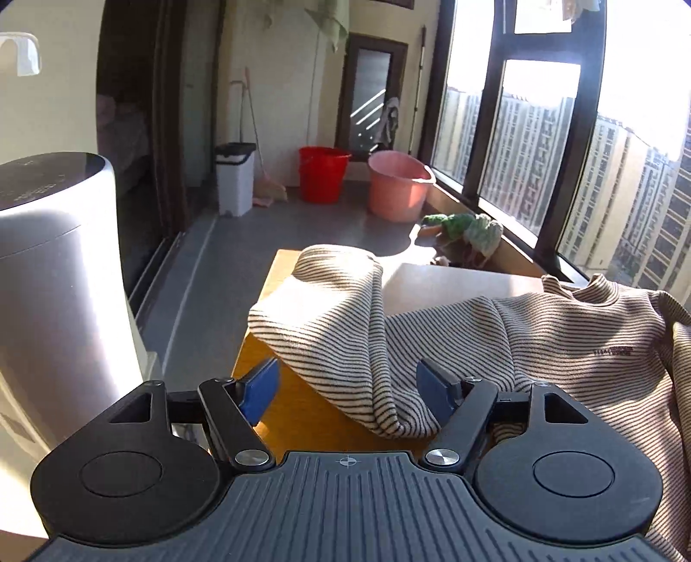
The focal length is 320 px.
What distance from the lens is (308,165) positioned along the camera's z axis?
188.3cm

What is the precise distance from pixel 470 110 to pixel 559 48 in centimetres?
85.9

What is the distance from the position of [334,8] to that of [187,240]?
1.478 m

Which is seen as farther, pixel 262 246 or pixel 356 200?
pixel 356 200

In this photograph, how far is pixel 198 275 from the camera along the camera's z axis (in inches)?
47.38

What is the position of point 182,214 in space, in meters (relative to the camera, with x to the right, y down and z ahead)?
(-0.751, -0.313, 1.313)

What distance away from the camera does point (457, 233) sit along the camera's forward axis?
5.213ft

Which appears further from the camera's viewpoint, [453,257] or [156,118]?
[453,257]

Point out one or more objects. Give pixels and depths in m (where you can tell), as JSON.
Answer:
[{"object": "wooden table", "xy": [302, 410], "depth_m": 0.205}, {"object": "tall grey cylinder", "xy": [48, 293]}]

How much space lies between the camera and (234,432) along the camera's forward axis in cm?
6.9

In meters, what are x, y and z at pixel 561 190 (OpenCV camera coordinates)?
(0.880, -0.377, 1.060)

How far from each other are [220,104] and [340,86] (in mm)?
827

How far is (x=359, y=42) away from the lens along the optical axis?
1.757 m

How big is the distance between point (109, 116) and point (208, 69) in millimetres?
735

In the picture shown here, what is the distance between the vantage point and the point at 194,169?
1826 millimetres

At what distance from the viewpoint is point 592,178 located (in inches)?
37.50

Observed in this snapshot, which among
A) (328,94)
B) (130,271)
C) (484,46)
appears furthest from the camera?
(328,94)

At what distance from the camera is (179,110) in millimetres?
1057
